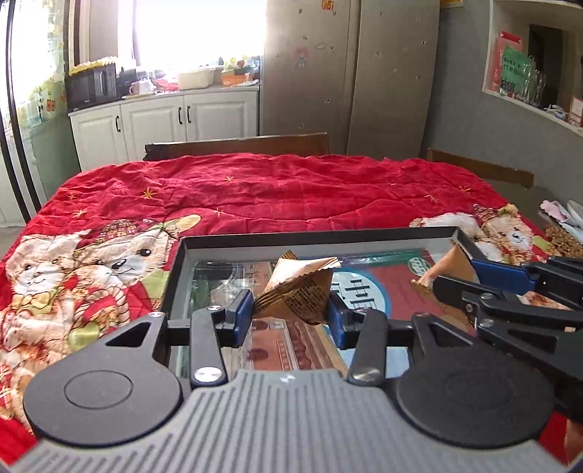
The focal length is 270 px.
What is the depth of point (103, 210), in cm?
34.3
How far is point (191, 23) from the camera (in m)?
1.47
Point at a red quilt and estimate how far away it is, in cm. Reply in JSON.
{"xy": [87, 266], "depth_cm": 25.6}
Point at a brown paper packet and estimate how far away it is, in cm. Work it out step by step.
Location: (296, 293)
Edge pixels: (291, 321), (300, 260)
Size in the image = sqrt((300 - 291)^2 + (321 - 260)^2) = 62 px
Actual size: about 3.2 cm
Distance from the camera = focal length * actual size / size in the image = 270 * 3.2 / 62 = 13.9 cm
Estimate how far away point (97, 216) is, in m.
0.33
